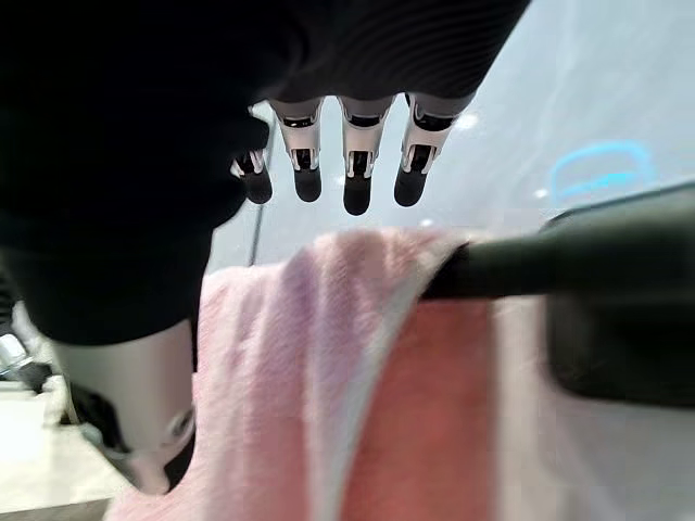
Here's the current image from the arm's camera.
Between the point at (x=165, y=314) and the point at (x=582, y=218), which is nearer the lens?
the point at (x=165, y=314)
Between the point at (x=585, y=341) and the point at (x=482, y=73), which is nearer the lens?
the point at (x=482, y=73)
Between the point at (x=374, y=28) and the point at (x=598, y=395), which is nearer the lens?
the point at (x=374, y=28)
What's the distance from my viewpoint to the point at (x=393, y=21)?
6.9 cm
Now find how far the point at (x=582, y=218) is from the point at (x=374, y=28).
7.1 cm
